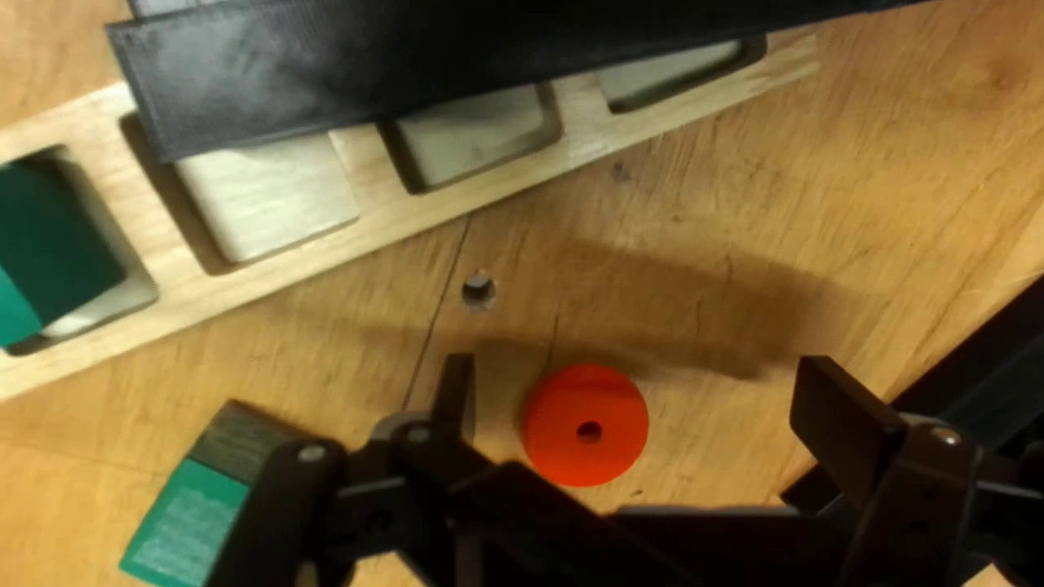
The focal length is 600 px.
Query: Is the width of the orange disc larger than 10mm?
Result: yes
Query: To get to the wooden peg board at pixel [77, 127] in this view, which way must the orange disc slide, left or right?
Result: left
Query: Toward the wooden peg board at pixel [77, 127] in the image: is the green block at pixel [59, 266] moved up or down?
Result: up
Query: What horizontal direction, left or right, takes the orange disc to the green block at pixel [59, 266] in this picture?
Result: left
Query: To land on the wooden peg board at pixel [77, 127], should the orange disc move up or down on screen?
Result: up
